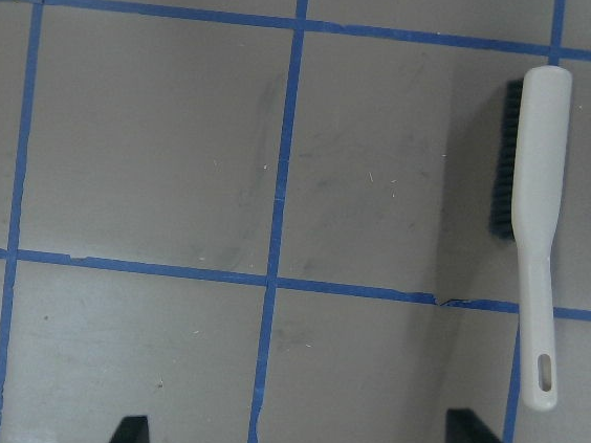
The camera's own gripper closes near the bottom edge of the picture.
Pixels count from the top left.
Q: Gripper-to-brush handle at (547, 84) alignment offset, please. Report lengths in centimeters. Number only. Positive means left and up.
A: (-22.2, +16.7)
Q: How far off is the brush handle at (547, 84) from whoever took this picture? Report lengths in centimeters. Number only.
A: 39.5
